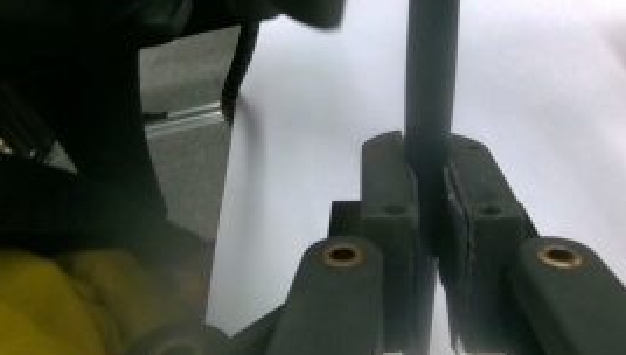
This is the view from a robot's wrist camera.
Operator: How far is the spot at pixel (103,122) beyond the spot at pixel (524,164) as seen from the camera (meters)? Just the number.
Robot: 0.196
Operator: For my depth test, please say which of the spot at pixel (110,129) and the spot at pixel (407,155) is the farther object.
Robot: spot at pixel (110,129)
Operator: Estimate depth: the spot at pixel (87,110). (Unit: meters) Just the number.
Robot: 0.443
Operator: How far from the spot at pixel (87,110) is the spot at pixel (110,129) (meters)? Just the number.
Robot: 0.026
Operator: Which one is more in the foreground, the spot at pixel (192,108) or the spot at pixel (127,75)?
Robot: spot at pixel (127,75)
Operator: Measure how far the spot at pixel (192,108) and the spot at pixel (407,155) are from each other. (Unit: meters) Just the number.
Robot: 1.595
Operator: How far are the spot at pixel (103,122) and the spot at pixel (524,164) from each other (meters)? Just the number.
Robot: 0.352
